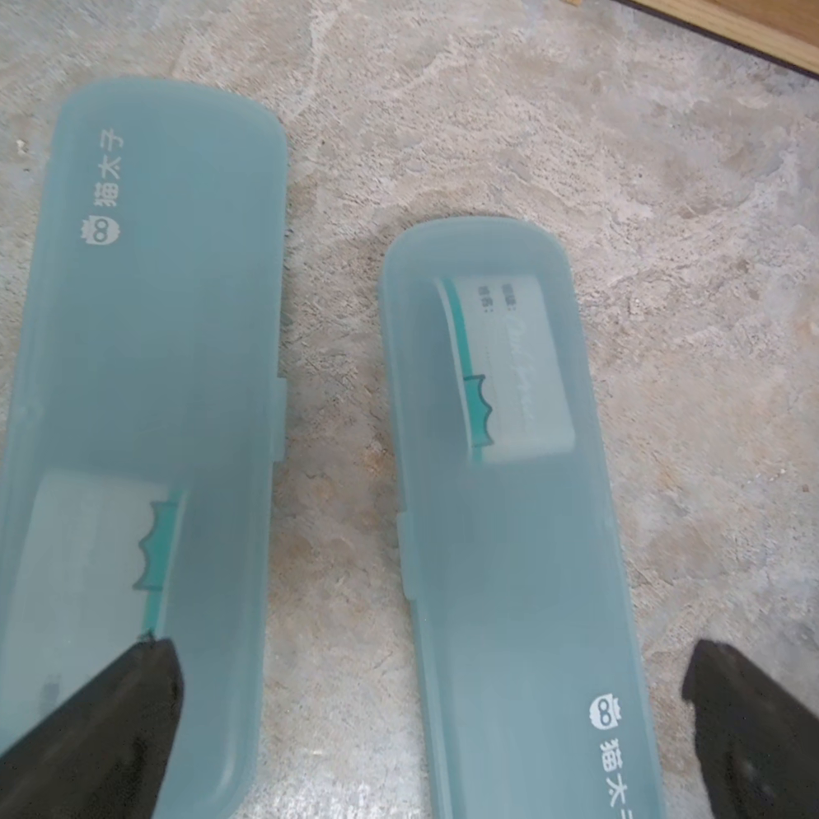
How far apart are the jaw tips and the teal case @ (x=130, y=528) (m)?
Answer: ~0.106 meters
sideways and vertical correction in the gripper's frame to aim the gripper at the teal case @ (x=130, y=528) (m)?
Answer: left by 0.087 meters, down by 0.026 meters
